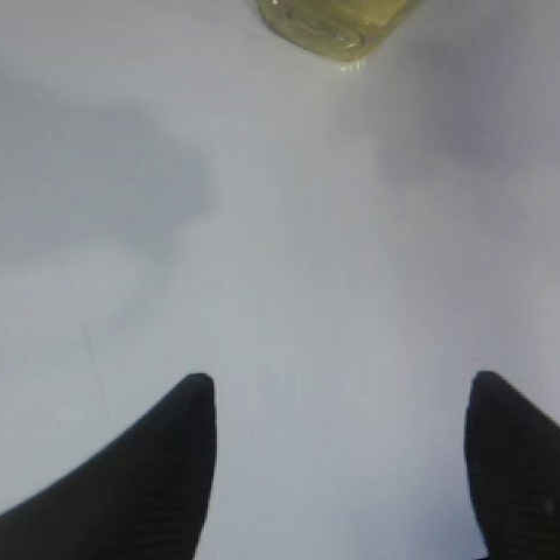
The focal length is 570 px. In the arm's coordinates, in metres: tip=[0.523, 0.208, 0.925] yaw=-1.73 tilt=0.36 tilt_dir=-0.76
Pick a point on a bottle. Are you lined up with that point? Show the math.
Bottle: at (340, 29)
Going straight down, the gripper lands at: (269, 301)
Gap right in the picture ≈ 0.027 m
Gap up in the picture ≈ 0.121 m
Picture right, in the arm's axes = (cos(yaw), sin(yaw)) = (cos(-1.73), sin(-1.73)) = (-0.159, -0.987)
Picture up, in the arm's axes = (-sin(yaw), cos(yaw)) = (0.987, -0.159)
Move = gap right × picture right + gap up × picture up = 0.027 × (-0.159, -0.987) + 0.121 × (0.987, -0.159) = (0.115, -0.046) m
New position = tip + move = (0.523, 0.208) + (0.115, -0.046) = (0.638, 0.162) m
Length of the move = √(0.115² + (-0.046)²) = 0.124 m
Lined up (within 0.02 m)? 0.124 ≥ 0.02, so no
